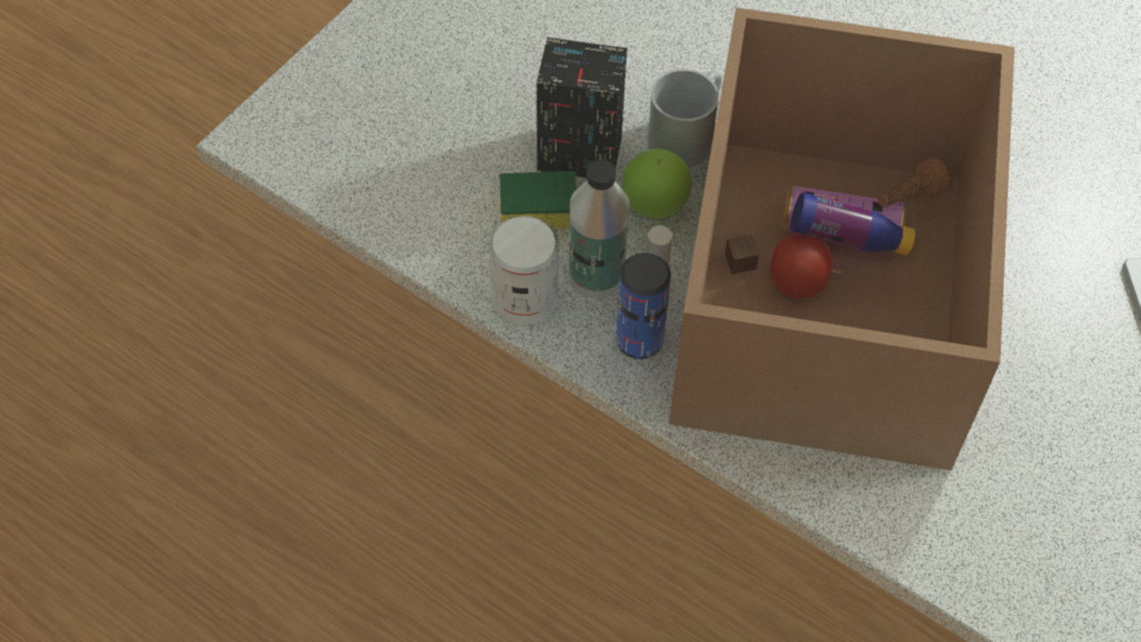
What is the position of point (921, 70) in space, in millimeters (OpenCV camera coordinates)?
(382, -272, 1790)

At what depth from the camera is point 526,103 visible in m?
1.987

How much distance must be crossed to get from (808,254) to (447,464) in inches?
35.98

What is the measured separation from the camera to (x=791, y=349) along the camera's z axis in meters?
1.587

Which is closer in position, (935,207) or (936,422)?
(936,422)

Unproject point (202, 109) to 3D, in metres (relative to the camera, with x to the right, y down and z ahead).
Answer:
(-0.647, -0.373, 2.893)

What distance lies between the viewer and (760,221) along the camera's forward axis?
189.3 cm

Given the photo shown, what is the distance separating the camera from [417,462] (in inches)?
99.34

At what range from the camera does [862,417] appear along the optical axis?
1.668 meters

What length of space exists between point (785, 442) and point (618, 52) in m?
0.469

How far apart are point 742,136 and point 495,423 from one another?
79.6 cm

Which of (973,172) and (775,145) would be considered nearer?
(973,172)

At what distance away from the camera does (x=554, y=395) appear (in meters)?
2.590

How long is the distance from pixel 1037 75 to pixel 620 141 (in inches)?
20.73

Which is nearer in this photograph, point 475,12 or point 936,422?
point 936,422

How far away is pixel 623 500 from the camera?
2493mm

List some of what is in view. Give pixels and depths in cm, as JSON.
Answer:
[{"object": "mug", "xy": [685, 102], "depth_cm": 195.3}, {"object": "cube", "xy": [742, 254], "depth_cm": 183.2}]

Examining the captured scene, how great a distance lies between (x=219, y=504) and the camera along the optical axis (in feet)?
8.139
